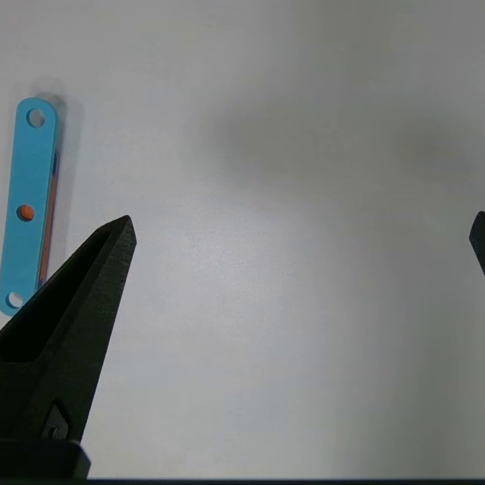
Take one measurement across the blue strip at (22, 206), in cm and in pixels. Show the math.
Actual span: about 2.1 cm
Edge pixels: (7, 205), (47, 209)
Span in pixels = sqrt((47 - 7)^2 + (209 - 205)^2) = 40 px
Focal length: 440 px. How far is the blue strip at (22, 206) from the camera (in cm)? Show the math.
Depth = focal length * actual span / span in pixels = 440 * 2.1 / 40 = 23.1 cm
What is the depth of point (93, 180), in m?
0.242
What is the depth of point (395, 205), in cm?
24.7
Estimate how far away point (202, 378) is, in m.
0.265
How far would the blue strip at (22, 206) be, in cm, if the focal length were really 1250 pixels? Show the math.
Depth = focal length * actual span / span in pixels = 1250 * 2.1 / 40 = 65.6 cm
